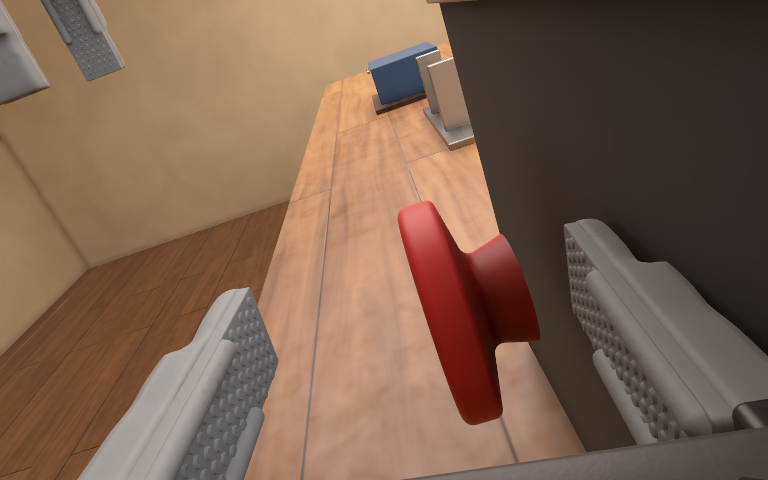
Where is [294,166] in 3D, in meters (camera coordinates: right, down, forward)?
(-0.579, -0.475, 3.334)

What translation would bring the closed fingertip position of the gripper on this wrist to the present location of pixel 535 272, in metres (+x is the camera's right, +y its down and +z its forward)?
(0.070, 0.000, 0.114)

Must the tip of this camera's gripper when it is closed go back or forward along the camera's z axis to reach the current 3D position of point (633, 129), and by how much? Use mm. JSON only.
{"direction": "back", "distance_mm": 45}

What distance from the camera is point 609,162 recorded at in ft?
0.41

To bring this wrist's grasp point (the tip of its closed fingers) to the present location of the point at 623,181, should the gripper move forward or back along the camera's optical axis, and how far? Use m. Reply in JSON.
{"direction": "back", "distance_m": 0.031}

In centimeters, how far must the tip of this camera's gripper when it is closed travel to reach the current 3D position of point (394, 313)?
33.9

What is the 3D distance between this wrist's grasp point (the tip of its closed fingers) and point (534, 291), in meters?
0.16

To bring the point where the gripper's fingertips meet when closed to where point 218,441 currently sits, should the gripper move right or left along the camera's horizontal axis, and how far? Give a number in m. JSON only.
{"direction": "left", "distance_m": 0.045}

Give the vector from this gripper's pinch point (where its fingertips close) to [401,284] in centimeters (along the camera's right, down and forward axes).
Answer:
(1.0, 2.9, 37.8)

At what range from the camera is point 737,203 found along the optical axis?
8.1cm

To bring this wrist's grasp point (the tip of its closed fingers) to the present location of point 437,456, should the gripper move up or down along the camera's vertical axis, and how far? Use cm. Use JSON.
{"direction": "down", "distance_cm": 12.0}

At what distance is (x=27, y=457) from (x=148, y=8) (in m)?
2.35

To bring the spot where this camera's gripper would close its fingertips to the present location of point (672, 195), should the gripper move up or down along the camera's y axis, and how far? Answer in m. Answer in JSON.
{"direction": "up", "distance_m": 0.026}

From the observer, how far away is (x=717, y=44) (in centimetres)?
7.4

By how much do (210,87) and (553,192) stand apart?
3250 millimetres

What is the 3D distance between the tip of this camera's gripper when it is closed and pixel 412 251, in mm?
18

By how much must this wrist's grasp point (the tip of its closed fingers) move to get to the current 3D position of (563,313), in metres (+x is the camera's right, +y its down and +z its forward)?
(0.073, 0.016, 0.080)

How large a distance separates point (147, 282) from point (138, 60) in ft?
4.26

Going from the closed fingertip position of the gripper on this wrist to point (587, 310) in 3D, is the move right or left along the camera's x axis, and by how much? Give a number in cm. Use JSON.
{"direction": "right", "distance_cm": 4.4}

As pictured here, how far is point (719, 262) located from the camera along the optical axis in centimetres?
9.2
